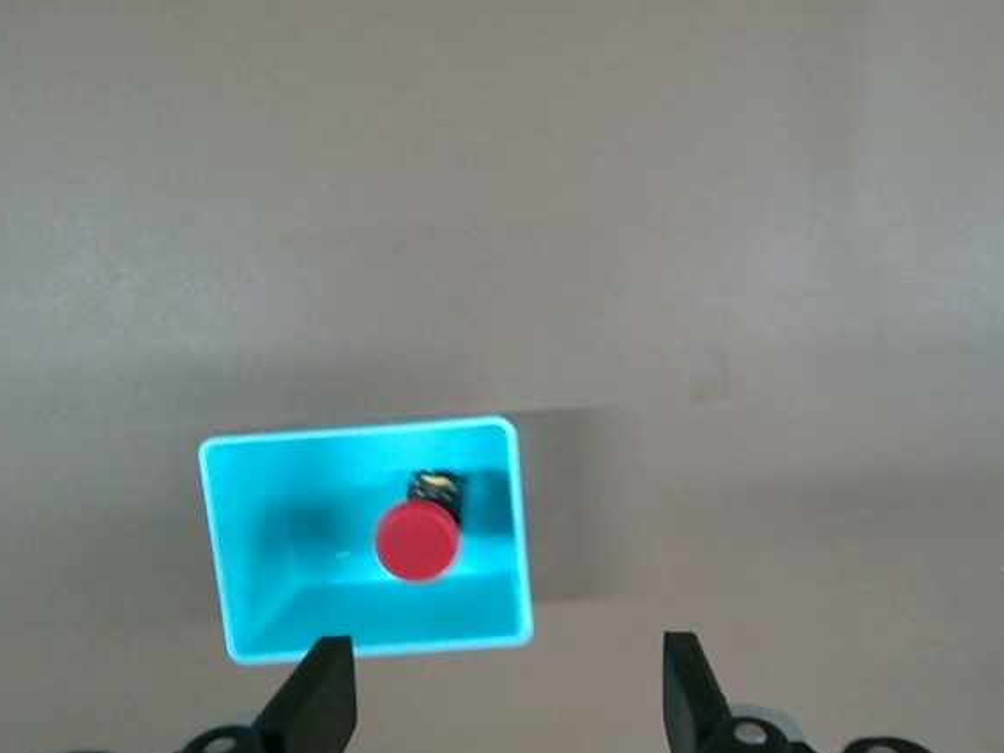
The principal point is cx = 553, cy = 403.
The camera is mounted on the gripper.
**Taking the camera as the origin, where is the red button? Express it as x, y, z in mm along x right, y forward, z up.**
[-61, 307, -60]

